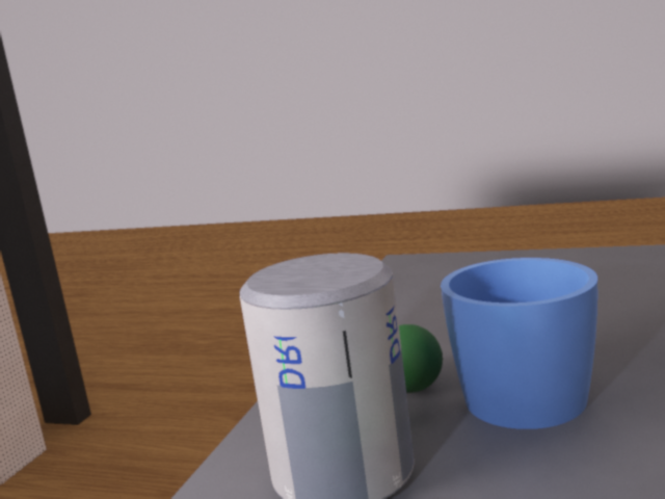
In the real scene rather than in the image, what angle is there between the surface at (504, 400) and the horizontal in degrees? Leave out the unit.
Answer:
81
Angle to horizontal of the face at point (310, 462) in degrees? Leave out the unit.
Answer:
90
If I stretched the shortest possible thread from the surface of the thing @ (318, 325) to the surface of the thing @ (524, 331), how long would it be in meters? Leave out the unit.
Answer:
0.044
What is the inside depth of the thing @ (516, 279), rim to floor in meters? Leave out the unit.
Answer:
0.067
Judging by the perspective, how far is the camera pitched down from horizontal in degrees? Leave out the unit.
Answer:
14
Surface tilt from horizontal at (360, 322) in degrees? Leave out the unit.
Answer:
90
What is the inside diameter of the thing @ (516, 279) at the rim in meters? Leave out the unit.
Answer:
0.077
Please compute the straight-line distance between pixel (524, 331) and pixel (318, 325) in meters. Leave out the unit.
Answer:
0.119
